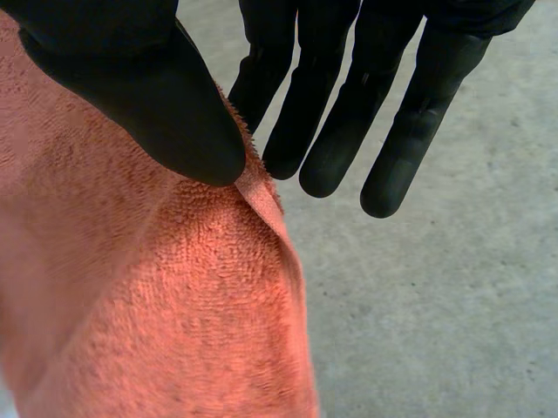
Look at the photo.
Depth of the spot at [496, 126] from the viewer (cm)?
Depth: 60.2 cm.
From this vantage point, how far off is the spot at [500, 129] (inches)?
Looks like 23.7 in.
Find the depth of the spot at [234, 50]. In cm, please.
The camera is 67.0 cm from the spot at [234, 50].
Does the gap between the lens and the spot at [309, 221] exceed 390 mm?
yes
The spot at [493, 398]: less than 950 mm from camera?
yes
